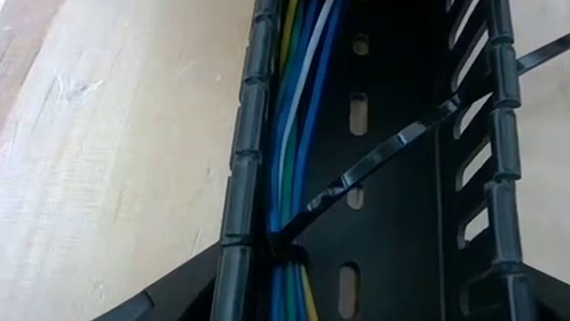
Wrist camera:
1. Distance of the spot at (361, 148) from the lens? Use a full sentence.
From the lens, the spot at (361, 148) is about 0.116 m away.
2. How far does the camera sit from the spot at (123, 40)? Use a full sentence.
The camera sees the spot at (123, 40) at a depth of 0.137 m.
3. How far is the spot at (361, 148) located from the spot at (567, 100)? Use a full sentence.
The straight-line distance between the spot at (361, 148) and the spot at (567, 100) is 0.072 m.
